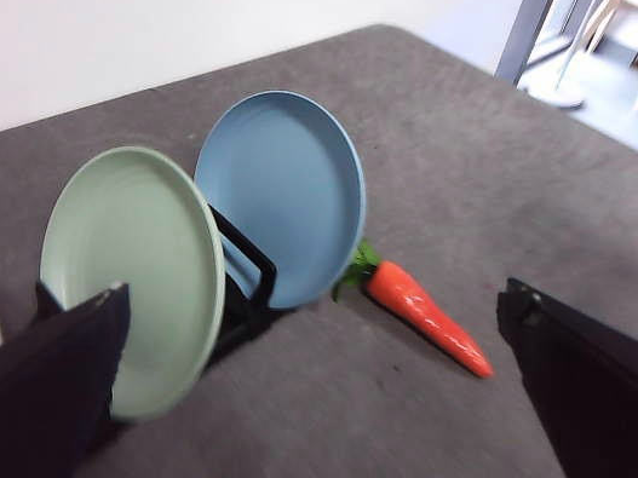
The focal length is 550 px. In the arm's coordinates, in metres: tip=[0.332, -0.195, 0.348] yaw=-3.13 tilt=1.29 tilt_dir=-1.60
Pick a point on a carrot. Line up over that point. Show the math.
Carrot: at (429, 315)
Where the gripper would land: below the image
Gap right in the image ≈ 0.146 m
Gap up in the image ≈ 0.266 m
Image right, in the arm's axes = (cos(yaw), sin(yaw)) = (cos(-3.13), sin(-3.13)) = (-1.000, -0.012)
Image up, in the arm's axes = (-sin(yaw), cos(yaw)) = (0.012, -1.000)
Move = gap right × image right + gap up × image up = 0.146 × (-1.000, -0.012) + 0.266 × (0.012, -1.000) = (-0.143, -0.268) m
Goal = tip + move = (0.332, -0.195) + (-0.143, -0.268) = (0.189, -0.463) m
Distance to move = √((-0.143)² + (-0.268)²) = 0.304 m
Lined up before the move (within 0.02 m)? 0.304 ≥ 0.02, so no
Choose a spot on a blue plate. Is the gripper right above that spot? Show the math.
Blue plate: at (286, 194)
Where the gripper would land: below the image
Gap right in the image ≈ -0.004 m
Gap up in the image ≈ 0.328 m
Image right, in the arm's axes = (cos(yaw), sin(yaw)) = (cos(-3.13), sin(-3.13)) = (-1.000, -0.012)
Image up, in the arm's axes = (-sin(yaw), cos(yaw)) = (0.012, -1.000)
Move = gap right × image right + gap up × image up = -0.004 × (-1.000, -0.012) + 0.328 × (0.012, -1.000) = (0.008, -0.328) m
Goal = tip + move = (0.332, -0.195) + (0.008, -0.328) = (0.340, -0.523) m
Distance to move = √(0.008² + (-0.328)²) = 0.328 m
Lined up (within 0.02 m)? 0.328 ≥ 0.02, so no
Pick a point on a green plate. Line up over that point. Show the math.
Green plate: at (133, 266)
Where the gripper would land: below the image
Gap right in the image ≈ -0.125 m
Gap up in the image ≈ 0.237 m
Image right, in the arm's axes = (cos(yaw), sin(yaw)) = (cos(-3.13), sin(-3.13)) = (-1.000, -0.012)
Image up, in the arm's axes = (-sin(yaw), cos(yaw)) = (0.012, -1.000)
Move = gap right × image right + gap up × image up = -0.125 × (-1.000, -0.012) + 0.237 × (0.012, -1.000) = (0.128, -0.235) m
Goal = tip + move = (0.332, -0.195) + (0.128, -0.235) = (0.460, -0.430) m
Distance to move = √(0.128² + (-0.235)²) = 0.268 m
Lined up before the move (within 0.02 m)? 0.268 ≥ 0.02, so no
